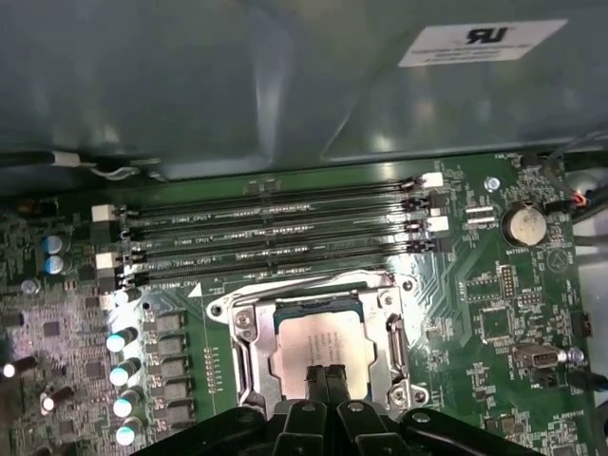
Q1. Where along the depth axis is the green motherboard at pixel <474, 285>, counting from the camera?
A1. Somewhere near 195 mm.

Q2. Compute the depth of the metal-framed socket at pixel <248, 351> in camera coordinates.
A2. 177 mm, roughly.

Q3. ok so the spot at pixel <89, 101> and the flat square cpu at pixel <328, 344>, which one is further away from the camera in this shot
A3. Looks like the flat square cpu at pixel <328, 344>.

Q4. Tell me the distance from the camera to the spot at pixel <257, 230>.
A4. Close to 182 mm.

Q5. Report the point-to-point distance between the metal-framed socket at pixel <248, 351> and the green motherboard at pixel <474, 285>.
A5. Roughly 120 mm.

